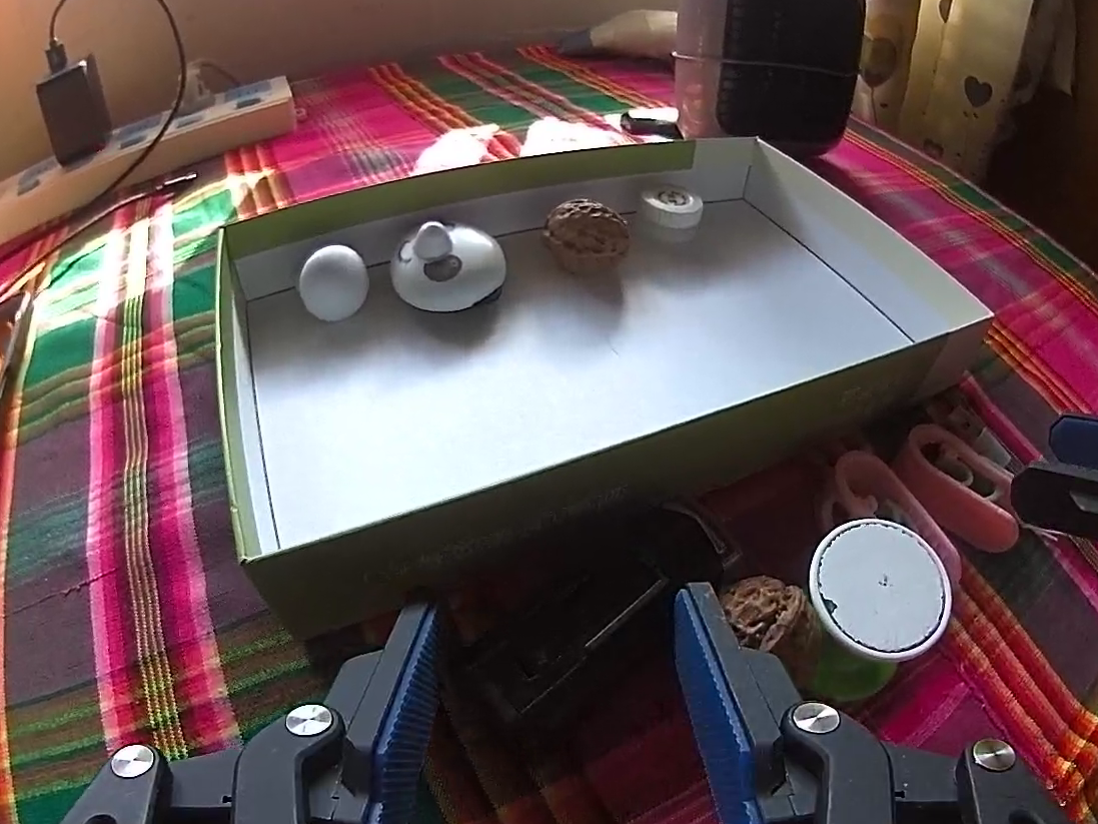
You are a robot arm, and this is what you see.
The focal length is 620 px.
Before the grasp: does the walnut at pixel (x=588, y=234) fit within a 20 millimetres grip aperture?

No.

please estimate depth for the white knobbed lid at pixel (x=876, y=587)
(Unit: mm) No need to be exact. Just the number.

114

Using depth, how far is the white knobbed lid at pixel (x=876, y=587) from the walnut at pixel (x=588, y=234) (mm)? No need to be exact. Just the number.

152

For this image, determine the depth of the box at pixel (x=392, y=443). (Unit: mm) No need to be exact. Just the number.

171

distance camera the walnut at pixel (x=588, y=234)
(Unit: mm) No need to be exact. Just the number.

210

